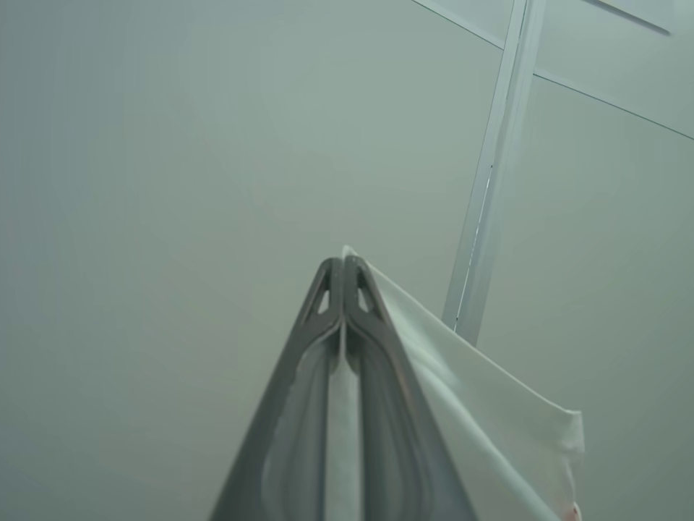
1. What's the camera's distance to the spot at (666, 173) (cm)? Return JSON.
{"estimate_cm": 69.1}
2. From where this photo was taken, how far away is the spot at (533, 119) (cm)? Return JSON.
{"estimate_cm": 60.4}
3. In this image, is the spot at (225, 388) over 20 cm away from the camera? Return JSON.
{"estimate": true}
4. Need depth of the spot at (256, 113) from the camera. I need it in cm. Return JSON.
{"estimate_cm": 50.4}
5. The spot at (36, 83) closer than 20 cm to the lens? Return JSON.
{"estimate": false}
